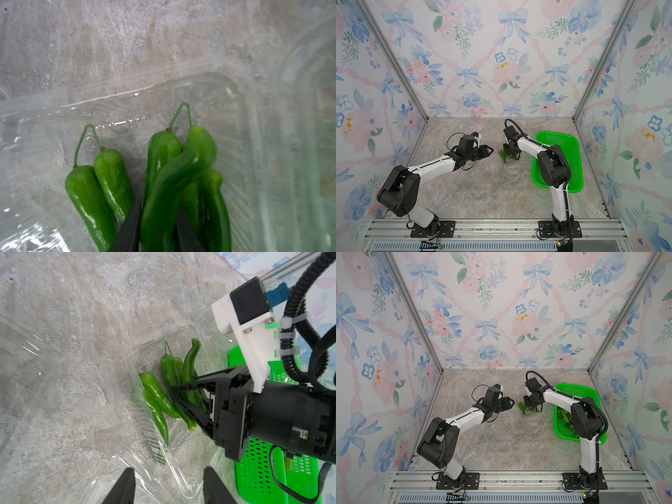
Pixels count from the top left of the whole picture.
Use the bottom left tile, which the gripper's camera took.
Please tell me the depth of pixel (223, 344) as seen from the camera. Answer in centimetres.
Around 40.0 cm.
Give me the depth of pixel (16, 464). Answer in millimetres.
It's roughly 141 mm from the lens.
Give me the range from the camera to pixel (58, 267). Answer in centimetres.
I'd say 18.6 cm.
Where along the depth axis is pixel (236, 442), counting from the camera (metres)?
Depth: 0.153 m.
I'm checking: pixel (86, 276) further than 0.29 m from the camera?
no
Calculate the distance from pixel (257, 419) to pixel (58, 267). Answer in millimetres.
Roughly 250 mm in a straight line.
